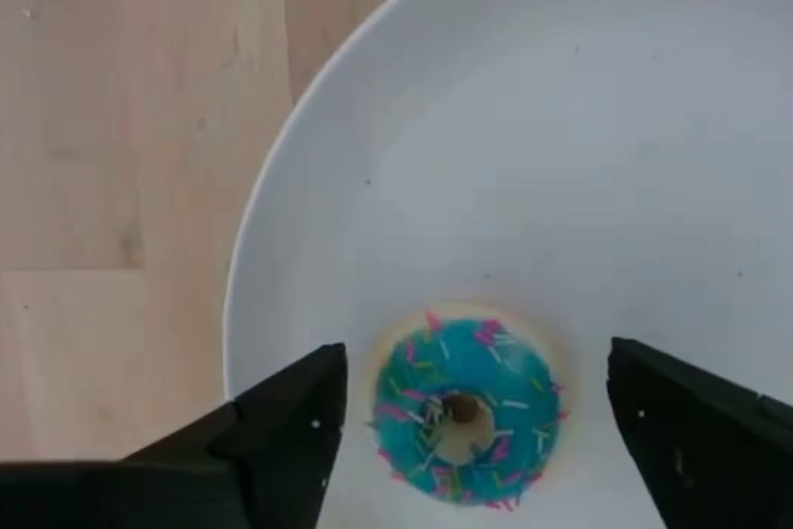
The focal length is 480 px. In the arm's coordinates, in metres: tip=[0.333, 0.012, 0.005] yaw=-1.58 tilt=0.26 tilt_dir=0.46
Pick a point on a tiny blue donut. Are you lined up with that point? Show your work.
Tiny blue donut: at (461, 412)
Going straight down, the gripper lands at: (473, 351)
Error right in the picture ~ -0.002 m
Error up in the picture ~ -0.012 m
Picture right, in the arm's axes = (cos(yaw), sin(yaw)) = (cos(-1.58), sin(-1.58)) = (-0.009, -1.000)
Picture up, in the arm's axes = (-sin(yaw), cos(yaw)) = (1.000, -0.009)
Move = error right * picture right + error up * picture up = -0.002 * (-0.009, -1.000) + (-0.012) * (1.000, -0.009) = (-0.012, 0.002) m
New position = tip + move = (0.333, 0.012) + (-0.012, 0.002) = (0.321, 0.014) m
Length of the move = sqrt((-0.012)**2 + 0.002**2) = 0.012 m
Lined up (within 0.02 m)? 0.012 < 0.02, so yes
